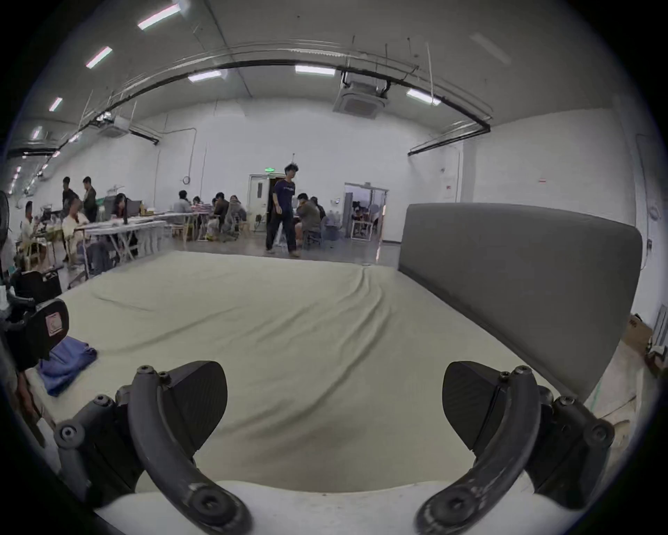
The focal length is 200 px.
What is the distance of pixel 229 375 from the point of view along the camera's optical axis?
0.354m

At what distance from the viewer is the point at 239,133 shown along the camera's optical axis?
5673mm

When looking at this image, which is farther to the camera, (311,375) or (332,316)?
(332,316)

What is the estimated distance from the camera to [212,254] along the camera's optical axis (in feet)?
4.270

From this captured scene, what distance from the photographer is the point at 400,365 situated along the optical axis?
45.6 centimetres

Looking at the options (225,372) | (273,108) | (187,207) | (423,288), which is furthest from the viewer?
(273,108)

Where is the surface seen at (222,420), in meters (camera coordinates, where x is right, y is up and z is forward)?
(-0.198, -0.271, 0.243)

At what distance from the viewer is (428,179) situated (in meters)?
7.170

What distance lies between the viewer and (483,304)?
0.658 m

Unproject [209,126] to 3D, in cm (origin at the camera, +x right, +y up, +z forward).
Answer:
(-475.2, 539.0, 532.3)

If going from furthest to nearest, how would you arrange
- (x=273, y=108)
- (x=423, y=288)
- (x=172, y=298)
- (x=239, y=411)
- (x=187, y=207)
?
1. (x=273, y=108)
2. (x=187, y=207)
3. (x=423, y=288)
4. (x=172, y=298)
5. (x=239, y=411)

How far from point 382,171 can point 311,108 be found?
144.28 inches

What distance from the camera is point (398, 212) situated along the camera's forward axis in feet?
24.456

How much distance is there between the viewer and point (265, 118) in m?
5.668

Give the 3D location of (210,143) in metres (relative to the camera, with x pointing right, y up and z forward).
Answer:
(-4.667, 4.691, 5.544)

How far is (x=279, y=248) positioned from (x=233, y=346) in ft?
13.543

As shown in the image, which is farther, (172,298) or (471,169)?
(471,169)

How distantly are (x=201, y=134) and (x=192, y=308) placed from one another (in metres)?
8.460

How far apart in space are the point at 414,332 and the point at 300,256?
3.488m

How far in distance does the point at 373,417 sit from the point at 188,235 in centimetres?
553.2

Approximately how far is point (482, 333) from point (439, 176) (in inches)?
343.58

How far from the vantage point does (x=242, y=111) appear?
5399 mm

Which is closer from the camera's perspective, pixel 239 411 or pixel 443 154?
pixel 239 411
